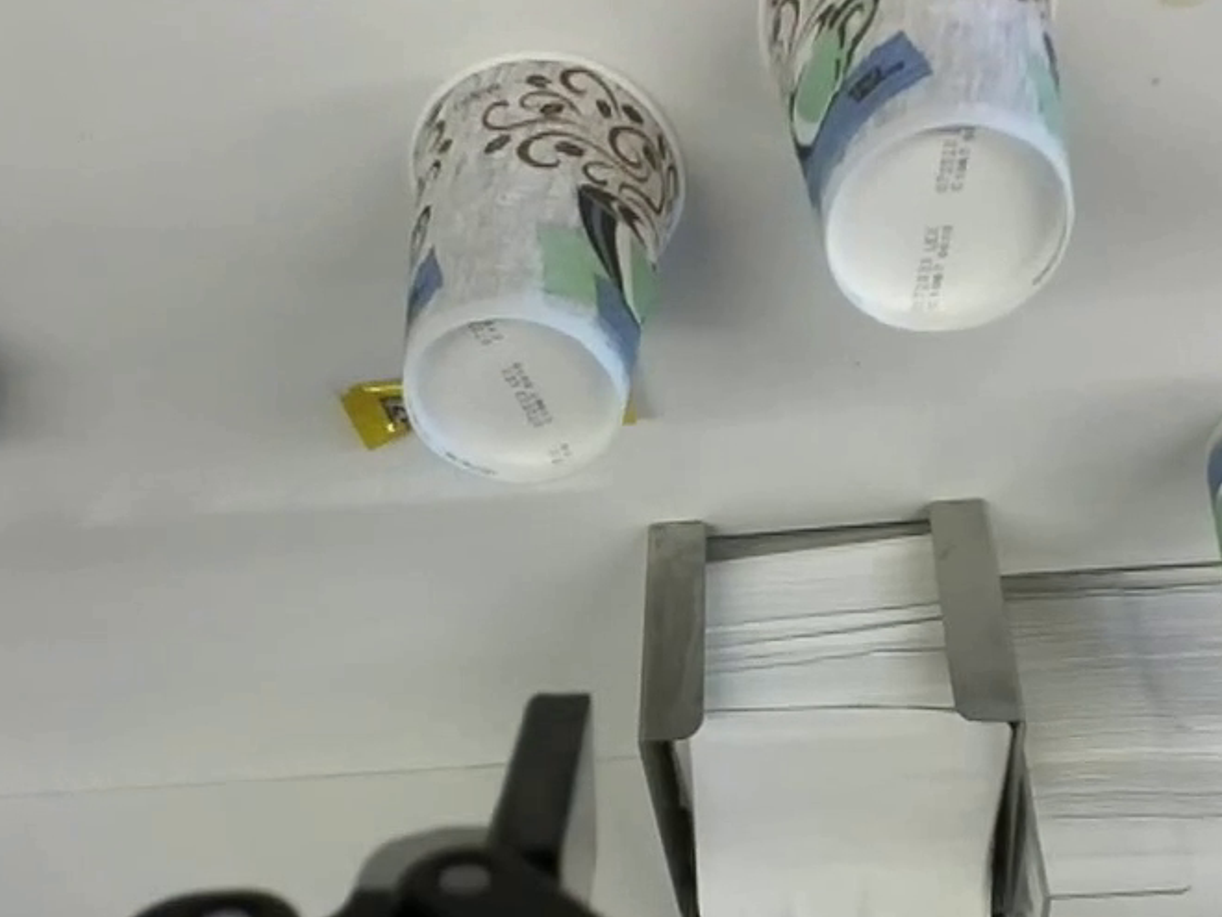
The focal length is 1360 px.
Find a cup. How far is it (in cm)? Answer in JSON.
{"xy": [547, 163], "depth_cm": 38.3}
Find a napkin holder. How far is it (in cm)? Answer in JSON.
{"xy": [984, 673], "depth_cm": 49.6}
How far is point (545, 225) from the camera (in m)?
0.370
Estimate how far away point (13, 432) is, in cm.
52.3
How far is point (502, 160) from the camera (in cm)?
38.4
